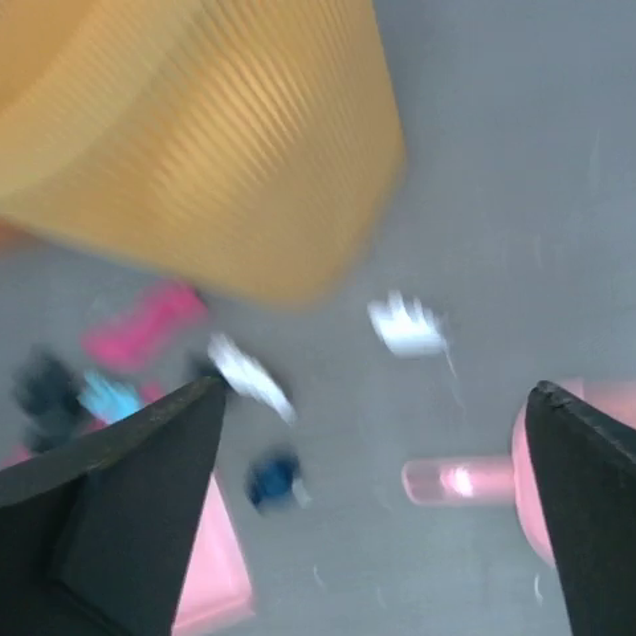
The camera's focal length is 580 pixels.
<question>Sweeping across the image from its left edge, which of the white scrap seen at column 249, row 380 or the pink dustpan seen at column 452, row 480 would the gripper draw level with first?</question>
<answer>the white scrap</answer>
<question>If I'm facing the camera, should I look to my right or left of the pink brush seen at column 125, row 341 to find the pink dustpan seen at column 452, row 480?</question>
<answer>left</answer>
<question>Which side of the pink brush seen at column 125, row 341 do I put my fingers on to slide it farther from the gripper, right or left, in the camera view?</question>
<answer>right</answer>
